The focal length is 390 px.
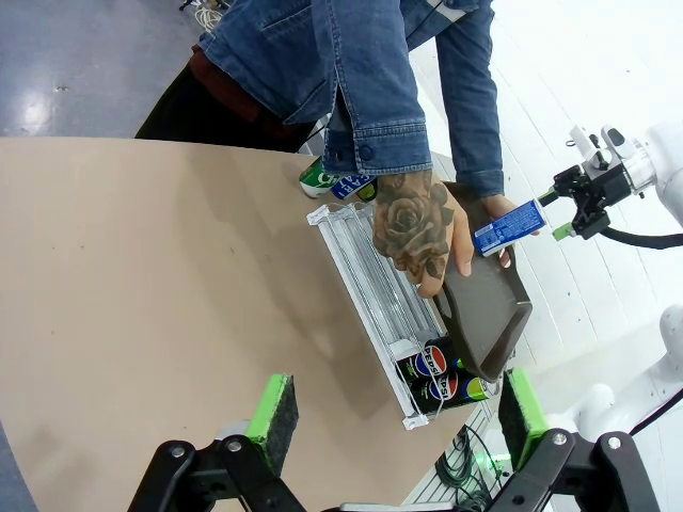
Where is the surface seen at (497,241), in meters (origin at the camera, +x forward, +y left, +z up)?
(0.640, -0.275, 0.033)

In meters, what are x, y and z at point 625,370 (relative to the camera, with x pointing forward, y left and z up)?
(1.546, -1.461, -0.565)

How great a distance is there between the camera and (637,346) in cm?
150.5

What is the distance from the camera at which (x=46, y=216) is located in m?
0.310

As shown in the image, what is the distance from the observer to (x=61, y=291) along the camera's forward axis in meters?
0.298

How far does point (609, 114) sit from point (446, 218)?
1698 millimetres

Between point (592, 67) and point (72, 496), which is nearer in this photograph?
point (72, 496)

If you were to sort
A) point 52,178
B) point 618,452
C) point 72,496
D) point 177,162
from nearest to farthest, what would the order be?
1. point 618,452
2. point 72,496
3. point 52,178
4. point 177,162

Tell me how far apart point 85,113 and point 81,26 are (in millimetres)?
697

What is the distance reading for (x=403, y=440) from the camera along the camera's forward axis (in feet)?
1.814

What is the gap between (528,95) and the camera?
1.681 metres

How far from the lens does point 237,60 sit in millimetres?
549

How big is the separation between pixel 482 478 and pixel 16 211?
3.794 feet

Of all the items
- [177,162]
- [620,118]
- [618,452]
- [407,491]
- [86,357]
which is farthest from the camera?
[620,118]

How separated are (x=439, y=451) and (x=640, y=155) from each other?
0.605 metres

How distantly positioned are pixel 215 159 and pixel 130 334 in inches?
11.12

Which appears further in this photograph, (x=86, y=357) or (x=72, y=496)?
(x=86, y=357)

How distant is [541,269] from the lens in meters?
1.830

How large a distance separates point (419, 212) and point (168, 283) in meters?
0.280

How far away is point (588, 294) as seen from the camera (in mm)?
1681

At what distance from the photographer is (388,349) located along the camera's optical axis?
59.9 centimetres

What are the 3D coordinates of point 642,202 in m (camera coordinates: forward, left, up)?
(1.416, -1.424, 0.276)

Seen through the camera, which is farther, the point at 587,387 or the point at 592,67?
the point at 587,387
